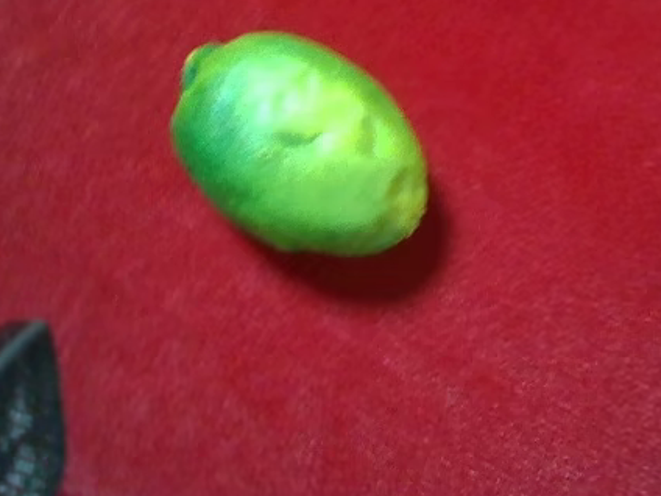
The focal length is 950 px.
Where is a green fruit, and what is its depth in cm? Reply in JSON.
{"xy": [298, 145], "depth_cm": 27.8}
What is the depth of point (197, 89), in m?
0.289
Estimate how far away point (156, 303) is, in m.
0.329
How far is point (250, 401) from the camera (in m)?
0.325
